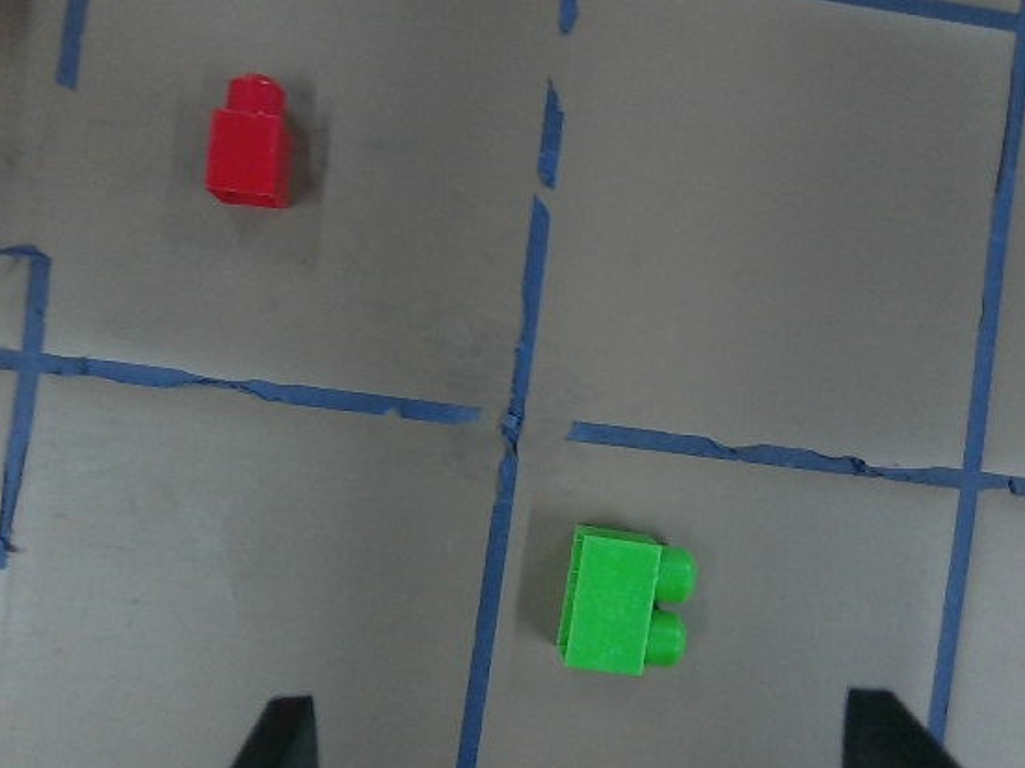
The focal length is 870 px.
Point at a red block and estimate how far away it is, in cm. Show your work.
Location: (250, 158)
Edges: (247, 202), (251, 74)
Span in the image = sqrt((251 - 247)**2 + (202 - 74)**2) = 128 px
True span ~ 6.1 cm
Distance from the camera = focal length * true span / span in the image = 870 * 6.1 / 128 = 41.5 cm
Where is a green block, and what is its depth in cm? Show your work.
Location: (612, 629)
Edges: (616, 672), (638, 534)
Span in the image = sqrt((638 - 616)**2 + (672 - 534)**2) = 140 px
True span ~ 6.5 cm
Distance from the camera = focal length * true span / span in the image = 870 * 6.5 / 140 = 40.4 cm
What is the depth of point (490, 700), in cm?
43.6
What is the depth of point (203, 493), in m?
0.426
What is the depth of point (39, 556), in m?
0.423
